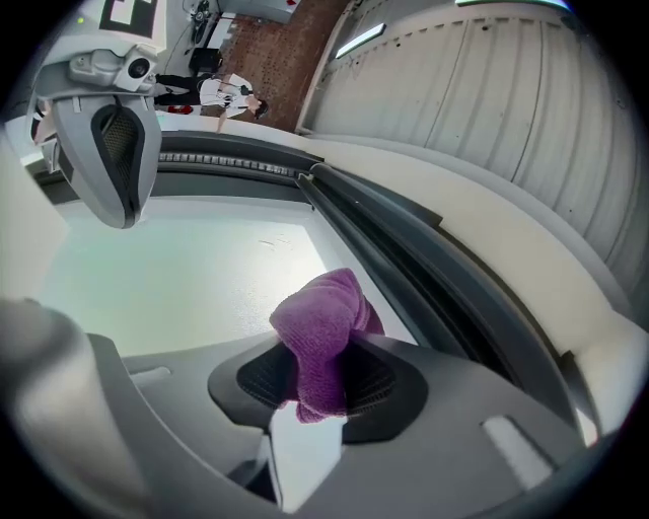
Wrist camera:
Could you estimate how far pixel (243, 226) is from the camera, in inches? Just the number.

8.8

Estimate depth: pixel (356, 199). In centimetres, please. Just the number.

18.4

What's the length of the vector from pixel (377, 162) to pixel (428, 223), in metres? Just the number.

0.758

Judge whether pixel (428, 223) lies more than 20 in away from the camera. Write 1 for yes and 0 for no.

1

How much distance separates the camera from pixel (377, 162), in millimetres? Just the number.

1112

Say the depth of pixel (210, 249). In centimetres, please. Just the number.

16.5

